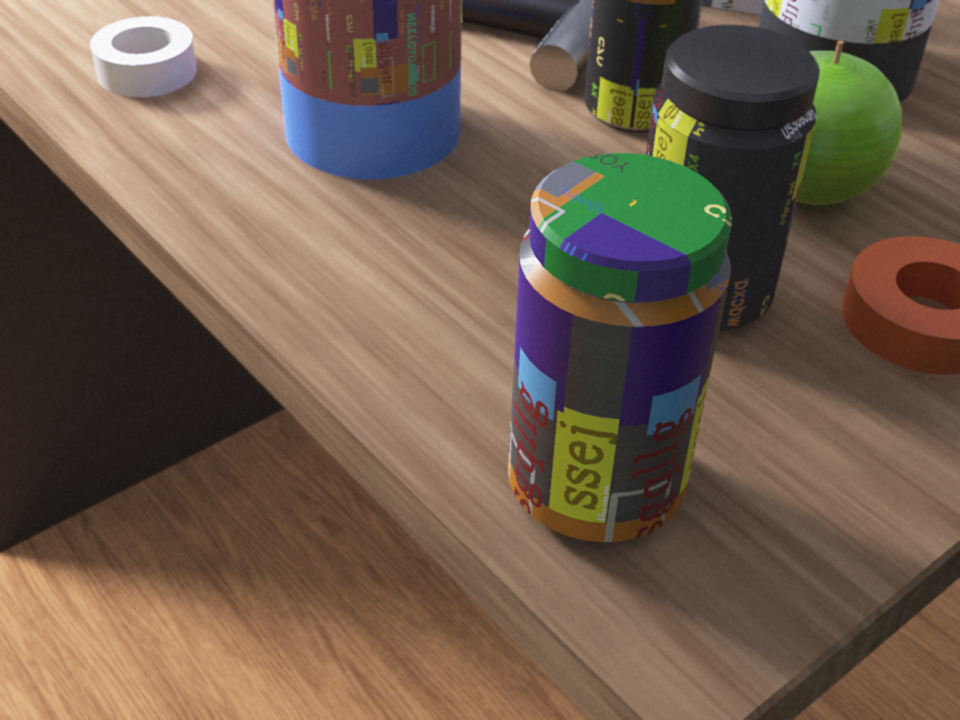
Prompt: What's the spatial distance between the jar at pixel <741, 142> and point <876, 226>?
Response: Around 15.4 cm, point to point.

Prompt: Next, the distance between point <662, 344> and point <803, 95>.
Response: 13.6 cm

Prompt: Tell me the distance from the camera to the jar at pixel <741, 142>.
Response: The jar at pixel <741, 142> sits about 43.8 cm away.

Prompt: distance from point <598, 370> to point <595, 316>?
Response: Looks like 2.0 cm.

Prompt: Let me know the depth of point <876, 226>.
Response: It's 56.2 cm away.

Prompt: What's the camera's distance to point <542, 226>?
Response: Close to 35.1 cm.

